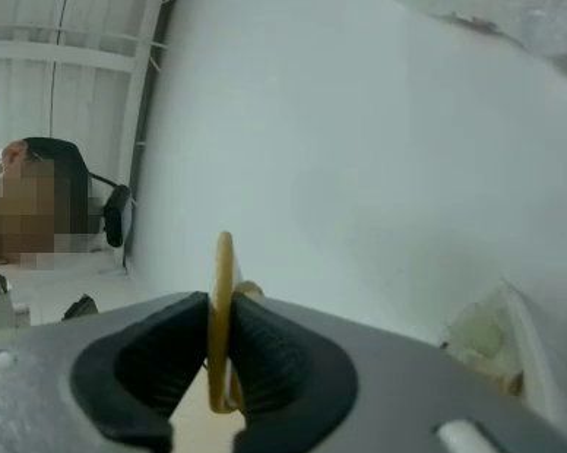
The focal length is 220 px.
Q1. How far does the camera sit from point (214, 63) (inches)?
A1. about 29.5 inches

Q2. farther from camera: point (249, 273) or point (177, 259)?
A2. point (177, 259)

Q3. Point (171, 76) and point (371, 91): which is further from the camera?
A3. point (171, 76)

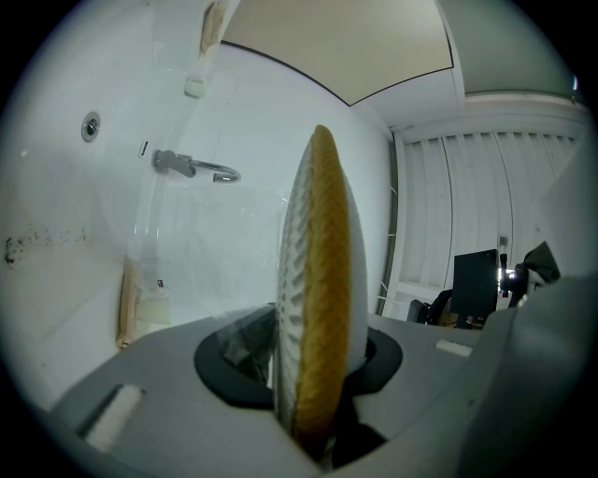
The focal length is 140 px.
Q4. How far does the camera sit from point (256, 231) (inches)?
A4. about 20.9 inches

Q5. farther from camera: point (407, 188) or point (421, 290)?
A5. point (407, 188)

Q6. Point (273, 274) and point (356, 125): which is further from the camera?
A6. point (356, 125)

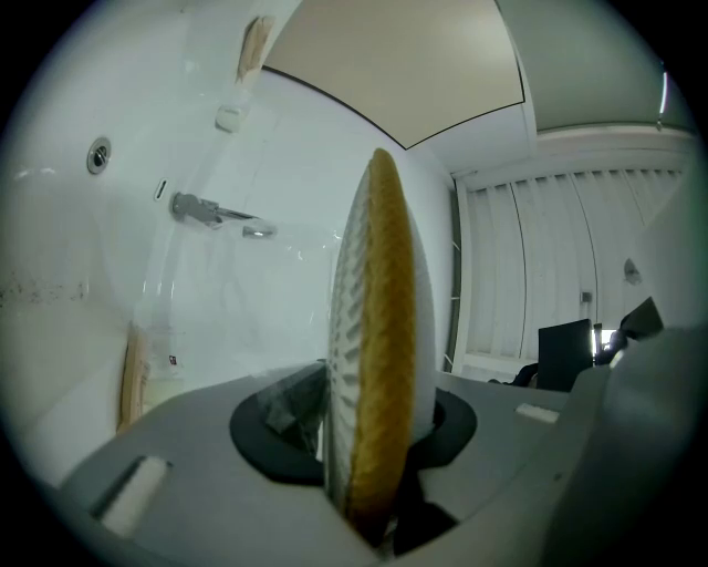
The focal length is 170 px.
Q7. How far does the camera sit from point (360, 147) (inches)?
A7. about 27.3 inches

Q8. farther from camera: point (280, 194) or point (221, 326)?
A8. point (280, 194)

